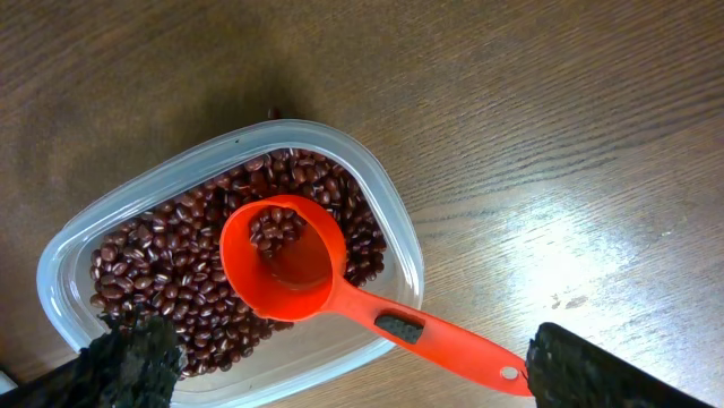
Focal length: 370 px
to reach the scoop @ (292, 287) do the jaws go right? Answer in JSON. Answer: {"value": false}
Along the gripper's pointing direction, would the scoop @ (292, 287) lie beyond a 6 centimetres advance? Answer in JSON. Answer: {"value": true}
